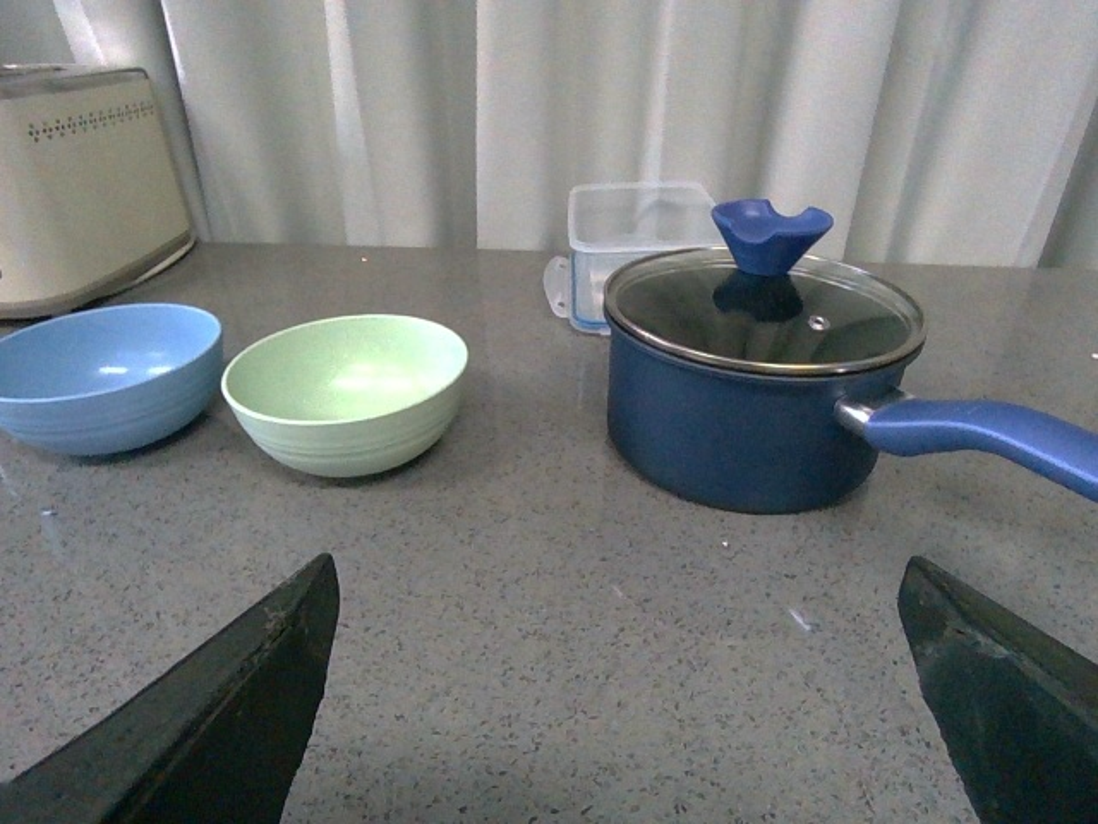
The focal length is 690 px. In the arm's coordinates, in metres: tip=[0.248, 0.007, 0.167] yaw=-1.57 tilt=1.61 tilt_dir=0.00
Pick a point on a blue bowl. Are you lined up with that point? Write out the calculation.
Blue bowl: pixel (59, 407)
Going straight down, the gripper lands: below the image
Offset right in the image ≈ -0.264 m
Offset up in the image ≈ 0.232 m
Image right, in the arm's axes = (cos(yaw), sin(yaw)) = (cos(-1.57), sin(-1.57)) = (0.001, -1.000)
Image up, in the arm's axes = (-sin(yaw), cos(yaw)) = (1.000, 0.001)
Move = offset right × image right + offset up × image up = -0.264 × (0.001, -1.000) + 0.232 × (1.000, 0.001) = (0.232, 0.264) m
New position = tip + move = (0.248, 0.007) + (0.232, 0.264) = (0.480, 0.271) m
Distance to move = √(0.232² + 0.264²) = 0.351 m
Lined up (within 0.02 m)? 0.351 ≥ 0.02, so no
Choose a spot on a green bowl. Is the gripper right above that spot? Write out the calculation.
Green bowl: pixel (337, 395)
Going straight down, the gripper lands: below the image
Offset right in the image ≈ -0.146 m
Offset up in the image ≈ 0.307 m
Image right, in the arm's axes = (cos(yaw), sin(yaw)) = (cos(-1.57), sin(-1.57)) = (0.001, -1.000)
Image up, in the arm's axes = (-sin(yaw), cos(yaw)) = (1.000, 0.001)
Move = offset right × image right + offset up × image up = -0.146 × (0.001, -1.000) + 0.307 × (1.000, 0.001) = (0.307, 0.146) m
New position = tip + move = (0.248, 0.007) + (0.307, 0.146) = (0.555, 0.153) m
Distance to move = √(0.307² + 0.146²) = 0.340 m
Lined up (within 0.02 m)? 0.340 ≥ 0.02, so no
